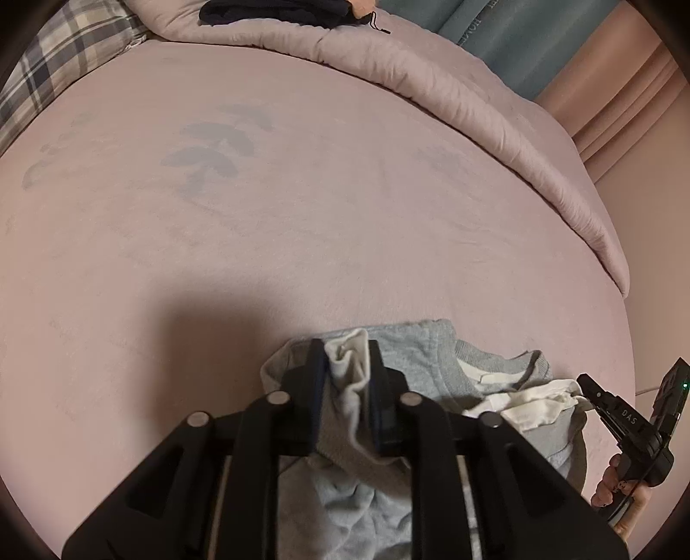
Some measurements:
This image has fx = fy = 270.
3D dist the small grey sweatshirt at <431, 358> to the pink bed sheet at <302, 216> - 144 millimetres
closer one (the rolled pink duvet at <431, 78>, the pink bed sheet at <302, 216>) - the pink bed sheet
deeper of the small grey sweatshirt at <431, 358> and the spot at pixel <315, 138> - the spot at pixel <315, 138>
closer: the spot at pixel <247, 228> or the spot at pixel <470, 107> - the spot at pixel <247, 228>
